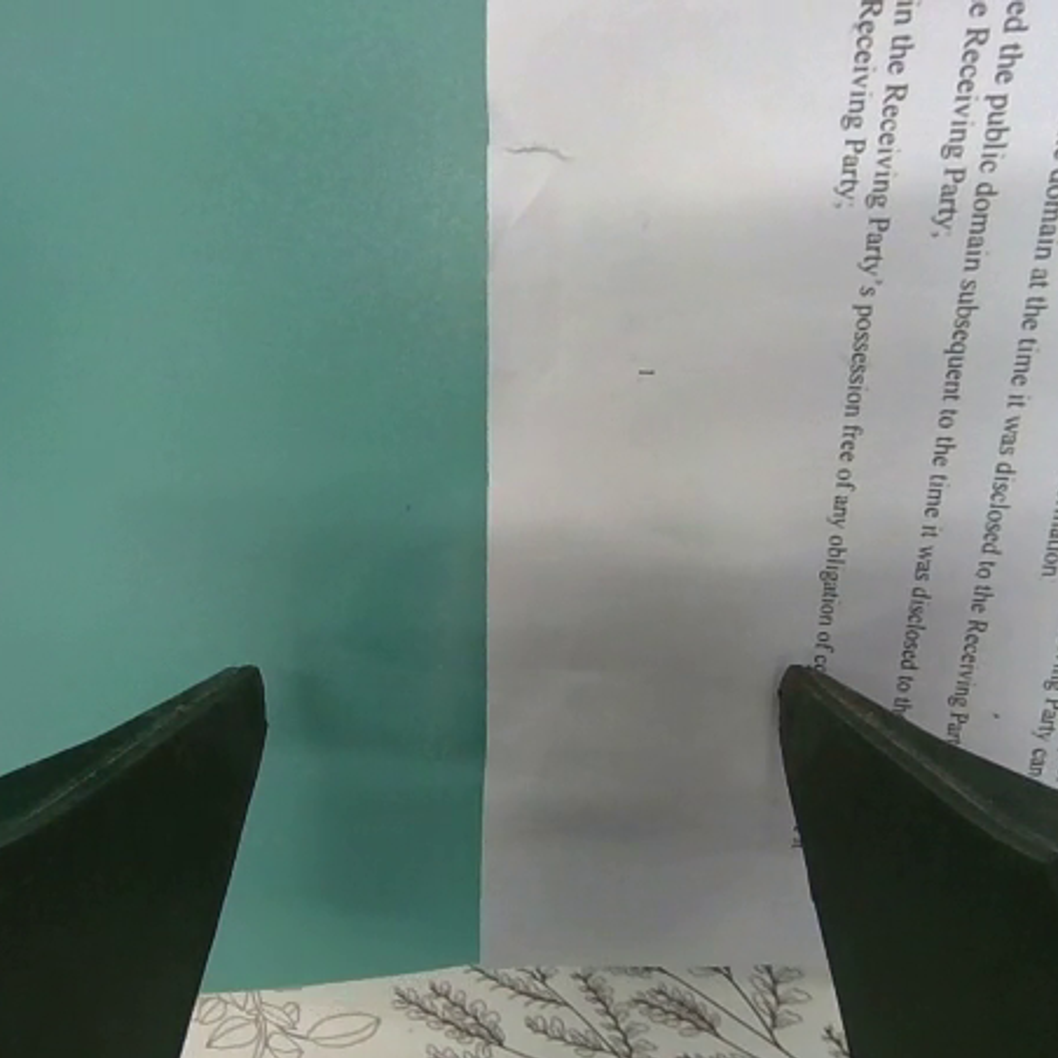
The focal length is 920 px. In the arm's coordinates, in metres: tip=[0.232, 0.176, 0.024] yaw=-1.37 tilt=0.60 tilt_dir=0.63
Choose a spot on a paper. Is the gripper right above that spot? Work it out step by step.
Paper: pixel (883, 361)
Spot straight below the gripper: (540, 658)
Error right in the picture ~ 0.051 m
Error up in the picture ~ 0.053 m
Picture right, in the arm's axes = (cos(yaw), sin(yaw)) = (cos(-1.37), sin(-1.37)) = (0.199, -0.980)
Picture up, in the arm's axes = (-sin(yaw), cos(yaw)) = (0.980, 0.199)
Move = error right * picture right + error up * picture up = 0.051 * (0.199, -0.980) + 0.053 * (0.980, 0.199) = (0.062, -0.039) m
New position = tip + move = (0.232, 0.176) + (0.062, -0.039) = (0.294, 0.137) m
Distance to move = sqrt(0.062**2 + (-0.039)**2) = 0.073 m
Lined up (within 0.02 m)? 0.073 >= 0.02, so no
